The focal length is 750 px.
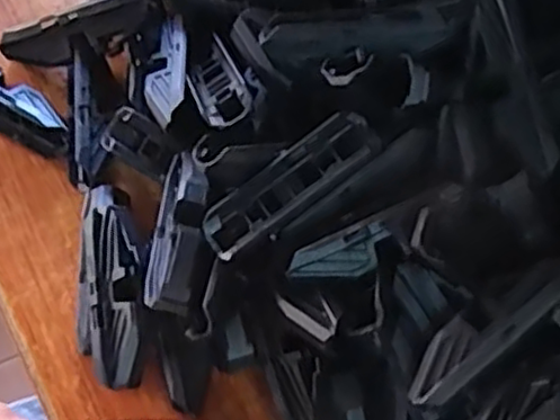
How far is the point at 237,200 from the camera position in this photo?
0.29 m

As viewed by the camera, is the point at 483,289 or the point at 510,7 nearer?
the point at 483,289

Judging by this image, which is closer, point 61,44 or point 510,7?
point 510,7

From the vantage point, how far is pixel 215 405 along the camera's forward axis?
0.30 m

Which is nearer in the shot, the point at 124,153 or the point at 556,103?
the point at 556,103

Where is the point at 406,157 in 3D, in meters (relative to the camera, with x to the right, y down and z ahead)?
(0.048, -0.020, 0.291)

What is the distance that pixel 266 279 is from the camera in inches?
11.83

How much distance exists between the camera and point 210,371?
0.31 meters

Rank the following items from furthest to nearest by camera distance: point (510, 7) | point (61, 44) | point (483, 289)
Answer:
1. point (61, 44)
2. point (510, 7)
3. point (483, 289)

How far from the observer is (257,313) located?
11.84 inches

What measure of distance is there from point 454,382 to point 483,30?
13.8 cm

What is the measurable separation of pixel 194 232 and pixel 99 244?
42 millimetres

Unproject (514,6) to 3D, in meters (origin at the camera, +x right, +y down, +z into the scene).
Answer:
(0.092, -0.080, 0.304)

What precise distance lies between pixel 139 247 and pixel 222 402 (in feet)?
0.24

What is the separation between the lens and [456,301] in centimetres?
28.0

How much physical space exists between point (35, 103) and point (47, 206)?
0.05 m

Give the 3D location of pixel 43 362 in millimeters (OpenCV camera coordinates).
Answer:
(-99, 64, 308)

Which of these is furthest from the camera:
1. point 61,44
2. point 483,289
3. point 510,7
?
point 61,44

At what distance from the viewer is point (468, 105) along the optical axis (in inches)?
11.34

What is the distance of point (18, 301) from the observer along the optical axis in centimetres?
31.7

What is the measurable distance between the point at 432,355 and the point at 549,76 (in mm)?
119

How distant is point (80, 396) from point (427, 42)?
0.20 m

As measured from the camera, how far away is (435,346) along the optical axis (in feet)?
0.86
